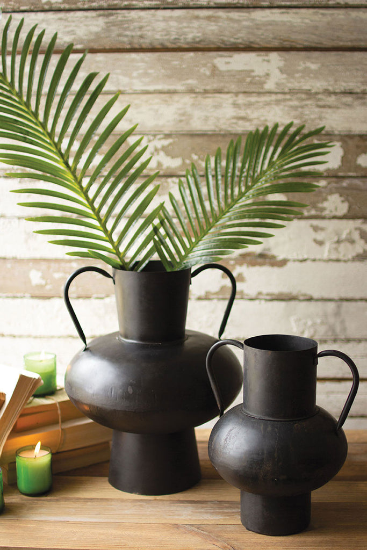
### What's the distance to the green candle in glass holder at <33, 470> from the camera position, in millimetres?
1336 mm.

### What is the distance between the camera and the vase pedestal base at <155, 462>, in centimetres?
133.7 cm.

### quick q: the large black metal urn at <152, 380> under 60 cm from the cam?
No.

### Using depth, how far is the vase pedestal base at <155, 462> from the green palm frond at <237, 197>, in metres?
0.450 m.

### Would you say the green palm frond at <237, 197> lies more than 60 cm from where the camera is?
Yes.

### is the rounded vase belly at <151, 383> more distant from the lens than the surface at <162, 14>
No.

